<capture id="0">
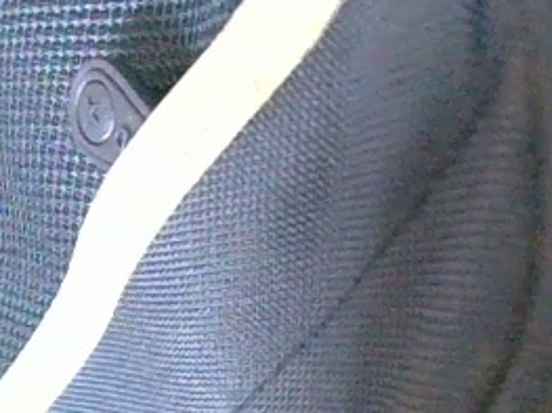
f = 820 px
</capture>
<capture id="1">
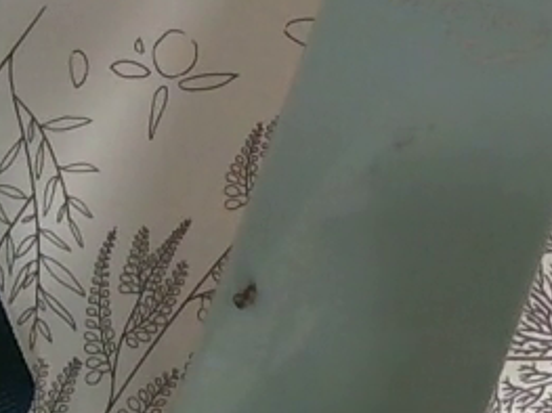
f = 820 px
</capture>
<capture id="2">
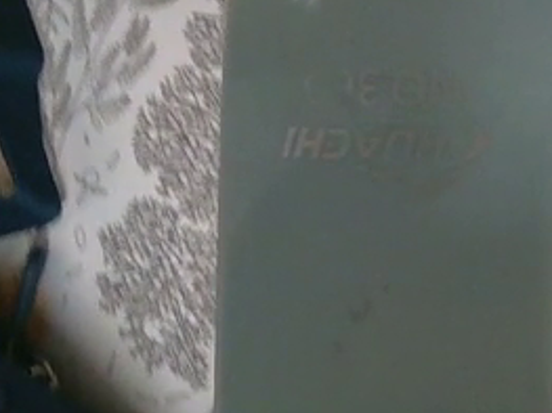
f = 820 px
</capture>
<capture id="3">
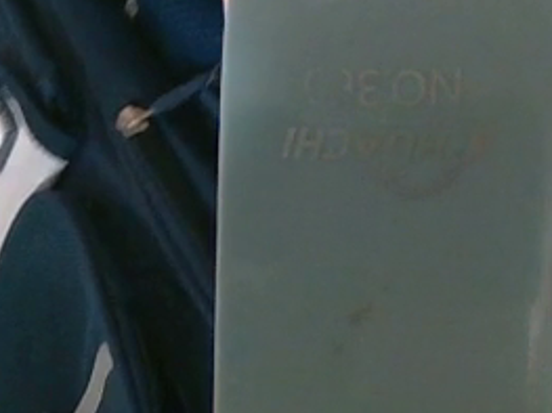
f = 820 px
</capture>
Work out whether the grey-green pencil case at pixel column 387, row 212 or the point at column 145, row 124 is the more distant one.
The point at column 145, row 124.

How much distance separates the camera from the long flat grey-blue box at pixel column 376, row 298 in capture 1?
8.6 cm.

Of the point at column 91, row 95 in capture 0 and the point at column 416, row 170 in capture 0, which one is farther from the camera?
The point at column 91, row 95 in capture 0.

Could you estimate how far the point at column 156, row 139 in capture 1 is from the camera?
14.6 cm.

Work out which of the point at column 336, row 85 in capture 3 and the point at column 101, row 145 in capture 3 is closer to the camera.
The point at column 336, row 85 in capture 3.

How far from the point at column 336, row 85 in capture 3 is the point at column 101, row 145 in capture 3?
26.8 cm.

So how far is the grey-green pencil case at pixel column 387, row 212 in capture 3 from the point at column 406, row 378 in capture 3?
1.5 cm.

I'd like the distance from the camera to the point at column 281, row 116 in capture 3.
7.2 cm.

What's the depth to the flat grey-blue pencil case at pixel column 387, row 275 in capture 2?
7.1 cm.

